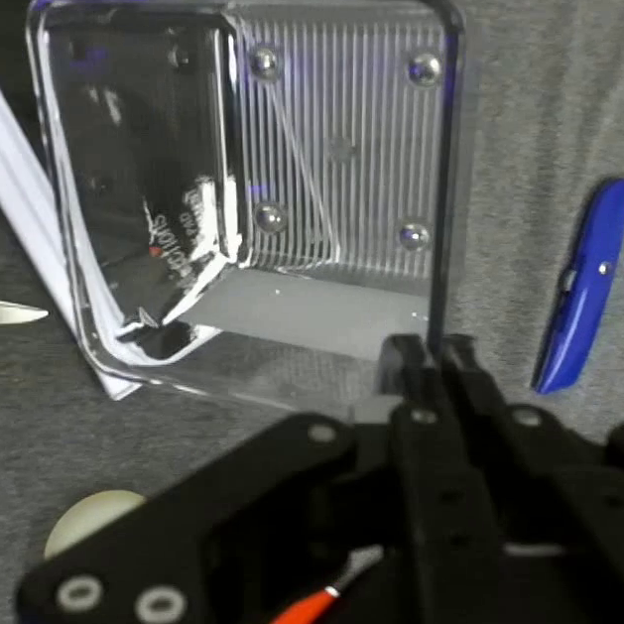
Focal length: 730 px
1. Suppose a half-photo thumbnail must include the blue cutter. Which half, right or left, should it show?
a) left
b) right
b)
2. Which way should the blue cutter slide to get farther from the centre of the photo, right or left?
a) left
b) right
b)
